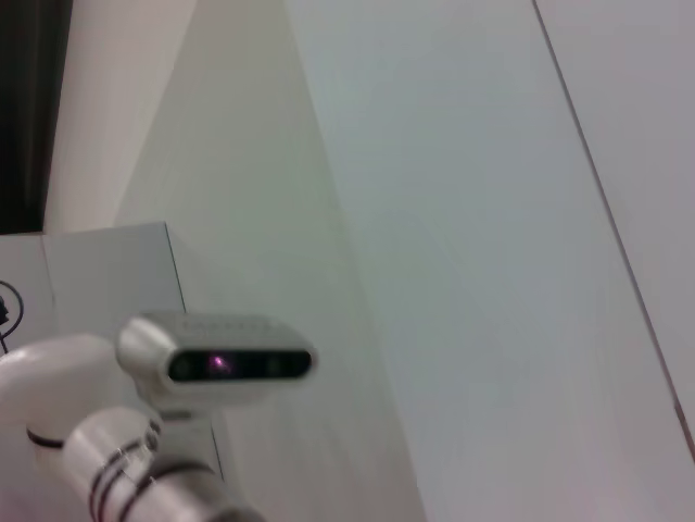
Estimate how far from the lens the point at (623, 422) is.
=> About 58.5 cm.
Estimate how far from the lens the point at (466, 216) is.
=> About 72.4 cm.
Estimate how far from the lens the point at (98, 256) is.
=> About 160.9 cm.
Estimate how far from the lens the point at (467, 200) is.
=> About 72.3 cm.
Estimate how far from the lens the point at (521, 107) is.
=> About 66.4 cm.
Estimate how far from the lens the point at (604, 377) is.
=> About 59.7 cm.
